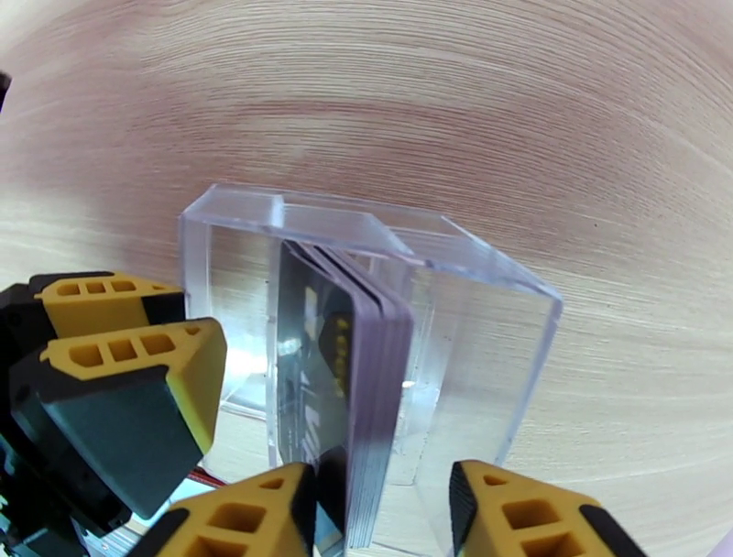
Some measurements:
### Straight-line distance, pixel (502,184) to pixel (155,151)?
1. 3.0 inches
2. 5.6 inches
2.

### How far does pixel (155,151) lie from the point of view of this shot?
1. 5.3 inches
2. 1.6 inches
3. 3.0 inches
1.

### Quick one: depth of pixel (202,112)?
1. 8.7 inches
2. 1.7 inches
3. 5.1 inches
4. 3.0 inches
3.

